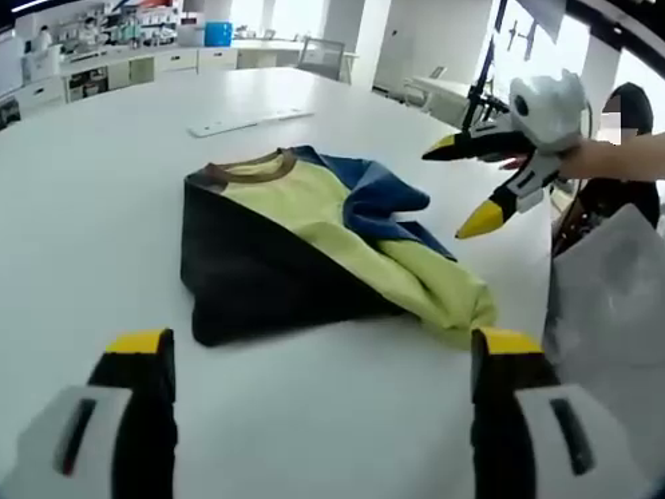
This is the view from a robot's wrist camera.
Please report the distance between the lens and the surface at [150, 68]. No need to be exact. The depth is 1.6 metres.
Please tell me the depth of the surface at [402, 51] as seen from the camera. No need to be exact. I'd estimate 4.2 metres.
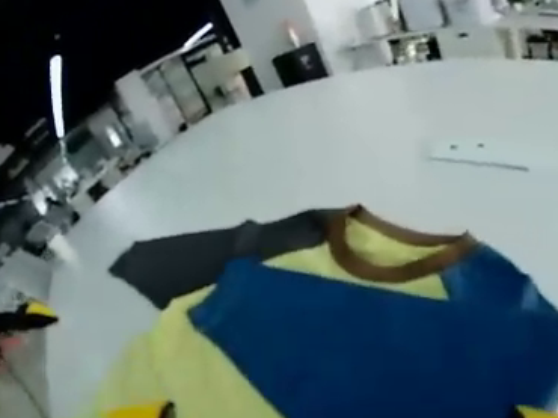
Please report the distance between the lens and the surface at [139, 85]. No need to be exact. The depth is 5.5 metres.
Please tell me the depth of the surface at [201, 44] as seen from the camera. No need to be exact. I'd estimate 5.6 metres.
